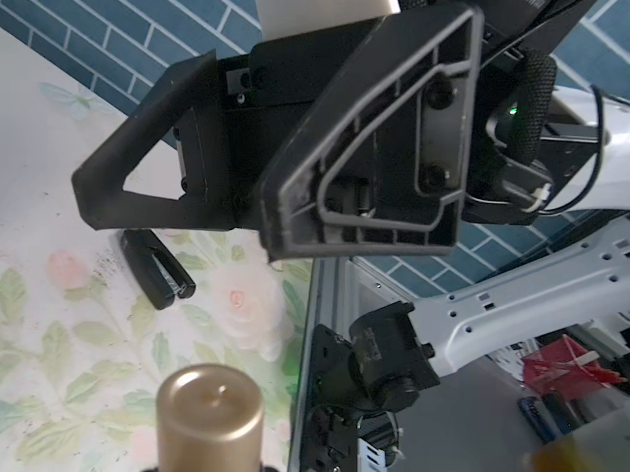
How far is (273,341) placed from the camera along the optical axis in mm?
524

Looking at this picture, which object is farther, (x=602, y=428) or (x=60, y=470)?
(x=602, y=428)

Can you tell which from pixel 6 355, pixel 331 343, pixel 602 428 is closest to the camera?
pixel 6 355

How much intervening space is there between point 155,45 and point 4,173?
1.013ft

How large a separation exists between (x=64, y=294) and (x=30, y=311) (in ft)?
0.125

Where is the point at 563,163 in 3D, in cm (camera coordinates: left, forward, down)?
(-12.9, 26.8, -3.7)

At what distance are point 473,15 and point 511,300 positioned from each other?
1.187 ft

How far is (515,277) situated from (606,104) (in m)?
0.194

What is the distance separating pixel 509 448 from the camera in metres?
0.719

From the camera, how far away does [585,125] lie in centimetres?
27.2

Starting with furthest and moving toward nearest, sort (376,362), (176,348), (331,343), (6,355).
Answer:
(331,343) > (376,362) > (176,348) > (6,355)

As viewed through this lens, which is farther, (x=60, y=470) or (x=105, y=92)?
(x=105, y=92)

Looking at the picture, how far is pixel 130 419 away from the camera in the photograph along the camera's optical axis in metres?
0.339

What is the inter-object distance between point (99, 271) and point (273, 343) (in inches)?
9.26

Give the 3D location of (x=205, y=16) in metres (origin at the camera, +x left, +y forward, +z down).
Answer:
(0.162, 0.568, -0.298)

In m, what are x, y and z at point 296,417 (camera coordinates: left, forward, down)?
(0.026, 0.472, 0.198)

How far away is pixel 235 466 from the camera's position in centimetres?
7.0

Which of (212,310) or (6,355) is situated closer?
(6,355)

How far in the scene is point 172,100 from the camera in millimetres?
135

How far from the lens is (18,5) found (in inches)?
21.90

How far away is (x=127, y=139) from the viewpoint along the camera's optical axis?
12.4 cm

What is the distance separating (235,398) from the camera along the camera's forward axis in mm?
75

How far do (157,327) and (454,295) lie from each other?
0.314 meters
